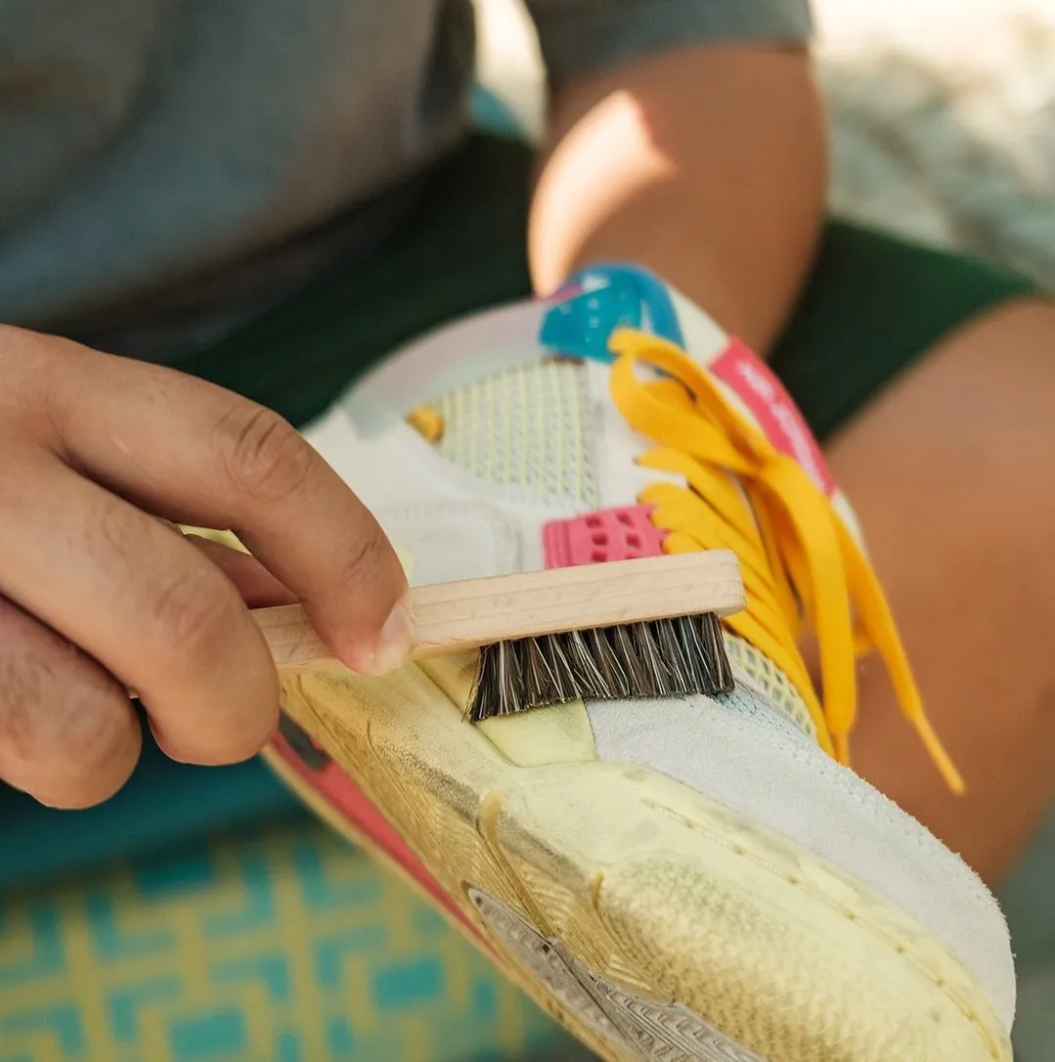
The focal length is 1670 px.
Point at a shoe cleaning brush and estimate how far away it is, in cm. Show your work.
Pixel: (563, 631)
Endpoints: (271, 643), (742, 605)
Apparent size = sqrt((742 - 271)^2 + (643 - 605)^2) = 473 px
True size ≈ 12.1 cm
Depth = focal length * true size / apparent size = 1670 * 12.1 / 473 = 42.7 cm
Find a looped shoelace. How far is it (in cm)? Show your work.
Pixel: (766, 540)
Endpoints: (619, 332), (956, 791)
Apparent size = sqrt((956 - 619)^2 + (791 - 332)^2) = 569 px
True size ≈ 17.3 cm
Depth = focal length * true size / apparent size = 1670 * 17.3 / 569 = 50.8 cm
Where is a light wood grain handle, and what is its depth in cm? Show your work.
Pixel: (538, 605)
Endpoints: (271, 640), (742, 580)
Apparent size = sqrt((742 - 271)^2 + (640 - 580)^2) = 475 px
True size ≈ 12.0 cm
Depth = focal length * true size / apparent size = 1670 * 12.0 / 475 = 42.2 cm
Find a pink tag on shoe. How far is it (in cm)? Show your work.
Pixel: (602, 538)
Endpoints: (543, 546), (665, 531)
Apparent size = sqrt((665 - 543)^2 + (546 - 531)^2) = 123 px
True size ≈ 3.4 cm
Depth = focal length * true size / apparent size = 1670 * 3.4 / 123 = 46.2 cm
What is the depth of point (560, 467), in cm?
50.0
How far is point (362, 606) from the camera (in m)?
0.388
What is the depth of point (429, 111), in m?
0.715
